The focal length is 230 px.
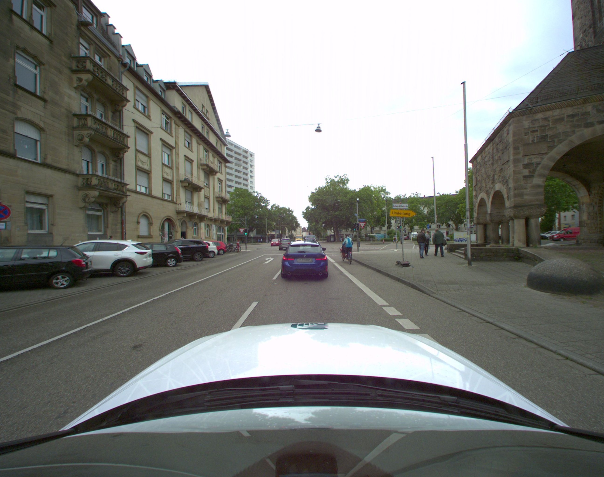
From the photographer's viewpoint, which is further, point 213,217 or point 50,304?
point 213,217

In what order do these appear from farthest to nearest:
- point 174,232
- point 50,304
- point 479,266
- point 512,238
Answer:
point 174,232
point 512,238
point 479,266
point 50,304

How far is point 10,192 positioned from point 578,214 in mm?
31721

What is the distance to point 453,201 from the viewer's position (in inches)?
3093

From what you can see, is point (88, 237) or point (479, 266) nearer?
point (479, 266)

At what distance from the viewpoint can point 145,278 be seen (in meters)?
10.3

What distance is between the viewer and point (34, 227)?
1251 centimetres

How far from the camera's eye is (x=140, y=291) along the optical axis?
290 inches

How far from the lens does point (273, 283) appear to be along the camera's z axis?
7.68 meters

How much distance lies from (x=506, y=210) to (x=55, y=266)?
61.6 ft

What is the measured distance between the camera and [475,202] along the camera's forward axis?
53.3 feet

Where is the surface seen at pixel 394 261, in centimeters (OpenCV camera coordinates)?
(496, 136, 1270)

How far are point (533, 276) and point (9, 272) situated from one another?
15162 millimetres

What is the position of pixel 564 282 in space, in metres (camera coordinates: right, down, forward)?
(5.89, 1.02, 5.16)

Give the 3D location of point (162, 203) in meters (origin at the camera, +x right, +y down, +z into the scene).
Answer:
(-14.32, -3.29, 22.46)

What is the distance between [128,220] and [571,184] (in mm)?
31400

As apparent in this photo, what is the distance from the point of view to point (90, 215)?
15819 mm

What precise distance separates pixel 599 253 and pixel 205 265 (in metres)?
18.9

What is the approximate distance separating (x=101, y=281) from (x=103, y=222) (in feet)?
32.1

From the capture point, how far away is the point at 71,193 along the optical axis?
45.3ft

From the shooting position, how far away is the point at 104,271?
10016 mm

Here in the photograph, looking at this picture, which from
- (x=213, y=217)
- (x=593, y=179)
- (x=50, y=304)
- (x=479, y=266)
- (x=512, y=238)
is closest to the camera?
(x=50, y=304)

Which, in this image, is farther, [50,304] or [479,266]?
[479,266]
